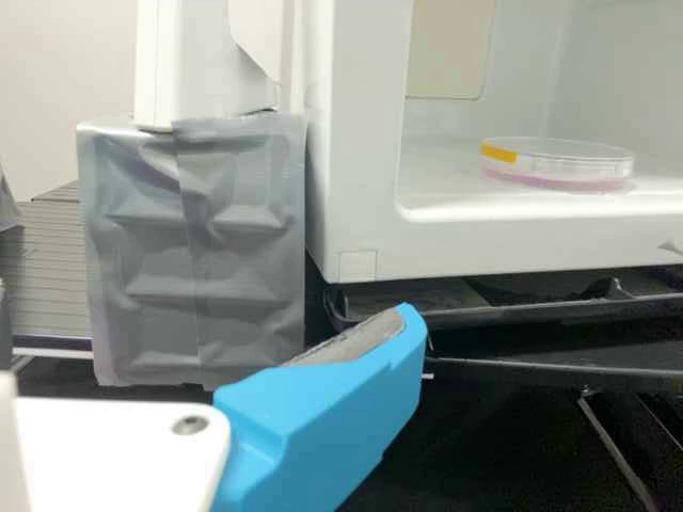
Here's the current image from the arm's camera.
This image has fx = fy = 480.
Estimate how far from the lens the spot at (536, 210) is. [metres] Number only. 0.253
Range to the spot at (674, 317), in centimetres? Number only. 27.8
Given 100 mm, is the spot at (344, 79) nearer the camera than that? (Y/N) N
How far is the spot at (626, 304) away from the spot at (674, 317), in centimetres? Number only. 4.3
